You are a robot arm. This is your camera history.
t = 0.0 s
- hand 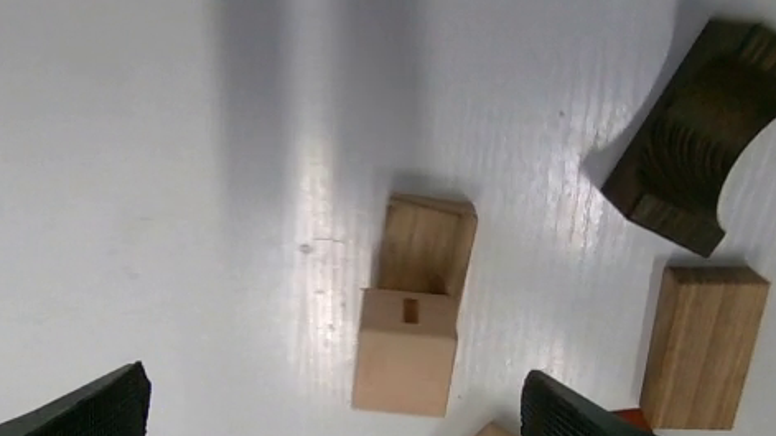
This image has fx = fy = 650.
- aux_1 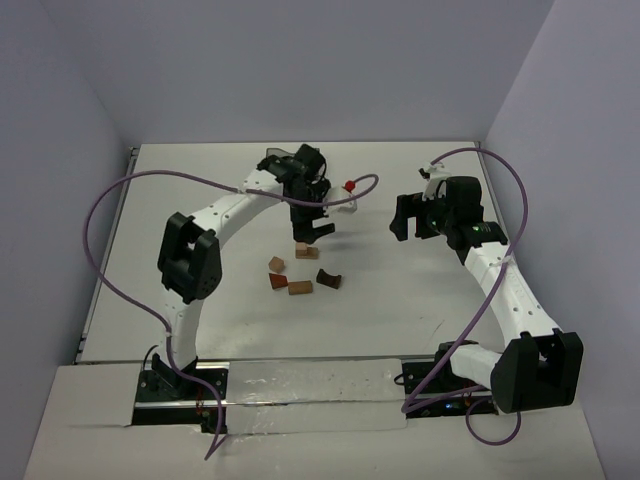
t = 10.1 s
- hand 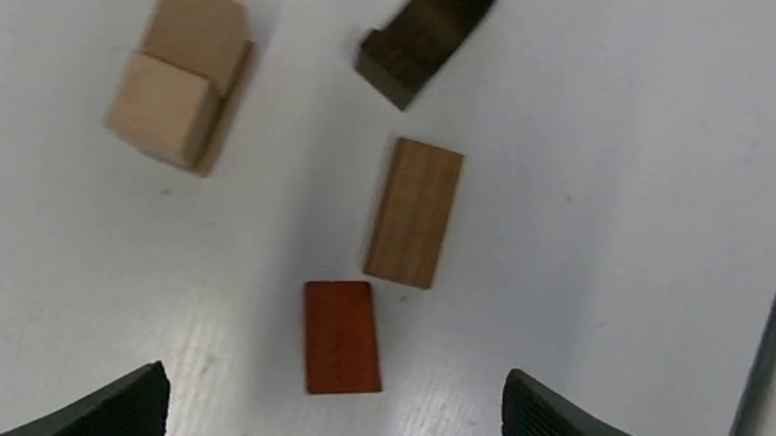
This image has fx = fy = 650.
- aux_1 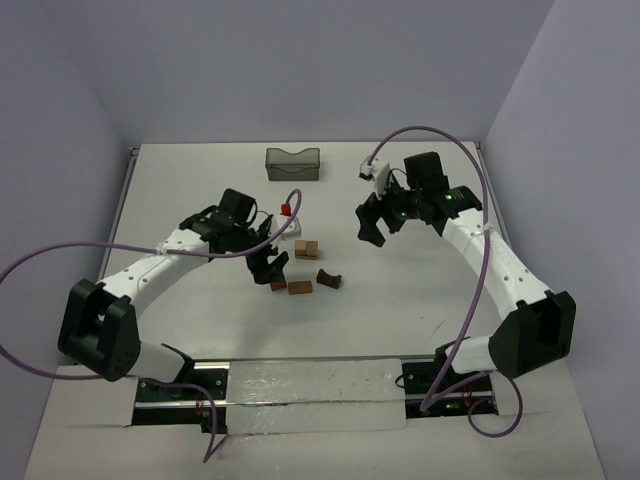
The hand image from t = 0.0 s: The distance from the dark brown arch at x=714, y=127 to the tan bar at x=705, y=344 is 7.4 centimetres.
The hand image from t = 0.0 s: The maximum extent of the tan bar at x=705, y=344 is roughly 6.1 centimetres.
